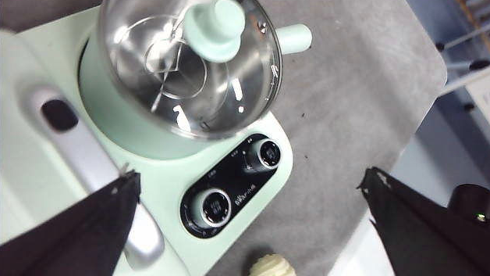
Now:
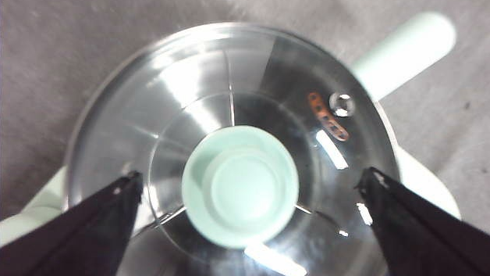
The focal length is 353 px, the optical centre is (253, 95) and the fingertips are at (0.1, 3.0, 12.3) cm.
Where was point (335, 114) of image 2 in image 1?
[260, 29]
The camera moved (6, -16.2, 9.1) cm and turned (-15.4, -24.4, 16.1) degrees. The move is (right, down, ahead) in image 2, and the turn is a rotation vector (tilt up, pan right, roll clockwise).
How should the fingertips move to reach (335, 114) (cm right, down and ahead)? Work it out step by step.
In image 1: (260, 29)
Lens distortion: small
With the camera's turn undone = (260, 29) rotated by (15.4, 24.4, -16.1) degrees = (390, -113)
Parallax in y = -113 − 114 = -227 px
Pixels from centre = -113 − 95 = -208 px
Depth = (focal length × move down − pixels from centre × move ahead) / parallax = (353 × (-16.2) − (-208) × 9.1) / (-227) = (-5718.6 − (-1892.8)) / (-227) = -3825.8 / (-227) = 16.9 cm
Right of the camera = (x − centre x) × depth / focal length = (335 − 253) × 16.9 / 353 = 3.9 cm
Down from the camera = (y − centre y) × depth / focal length = (114 − 95) × 16.9 / 353 = 0.9 cm
Offset = (right, down, depth) − fingertips = (3.9, 0.9, 16.9) − (0.1, 3.0, 12.3) = (3.8, -2.1, 4.6) cm
If I closed now, would that point be between the fingertips? no
